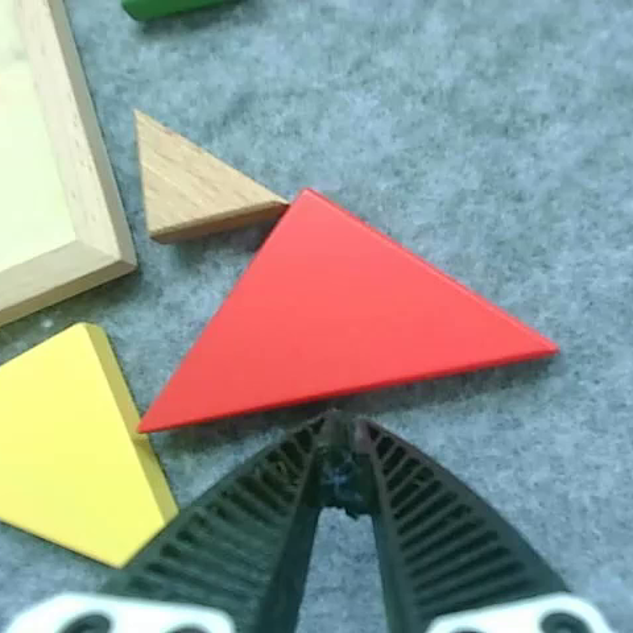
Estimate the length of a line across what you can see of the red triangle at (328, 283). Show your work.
Physical size ≈ 4.7 cm
Edges: (310, 190), (349, 392)
Apparent size = √((349 − 310)² + (392 − 190)²) = 206 px
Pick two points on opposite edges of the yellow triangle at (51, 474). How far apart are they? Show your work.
Physical size ≈ 4.8 cm
Edges: (5, 364), (84, 554)
Apparent size = √((84 − 5)² + (554 − 364)²) = 206 px
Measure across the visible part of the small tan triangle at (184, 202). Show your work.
Physical size ≈ 2.3 cm
Edges: (161, 240), (213, 156)
Apparent size = √((213 − 161)² + (240 − 156)²) = 99 px
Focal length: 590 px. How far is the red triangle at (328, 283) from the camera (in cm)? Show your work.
Distance from the camera = focal length × physical size ÷ apparent size = 590 × 4.7 ÷ 206 = 13.5 cm
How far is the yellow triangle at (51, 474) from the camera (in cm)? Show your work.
Distance from the camera = focal length × physical size ÷ apparent size = 590 × 4.8 ÷ 206 = 13.7 cm
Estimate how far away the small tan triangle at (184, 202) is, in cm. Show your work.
Distance from the camera = focal length × physical size ÷ apparent size = 590 × 2.3 ÷ 99 = 13.7 cm
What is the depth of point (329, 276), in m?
0.133
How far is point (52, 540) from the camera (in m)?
0.134
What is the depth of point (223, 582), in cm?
8.2
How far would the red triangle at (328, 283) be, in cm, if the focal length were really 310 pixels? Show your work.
Distance from the camera = focal length × physical size ÷ apparent size = 310 × 4.7 ÷ 206 = 7.1 cm
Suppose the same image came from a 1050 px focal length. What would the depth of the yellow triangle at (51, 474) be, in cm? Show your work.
Distance from the camera = focal length × physical size ÷ apparent size = 1050 × 4.8 ÷ 206 = 24.5 cm
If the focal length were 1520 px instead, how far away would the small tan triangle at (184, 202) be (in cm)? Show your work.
Distance from the camera = focal length × physical size ÷ apparent size = 1520 × 2.3 ÷ 99 = 35.3 cm
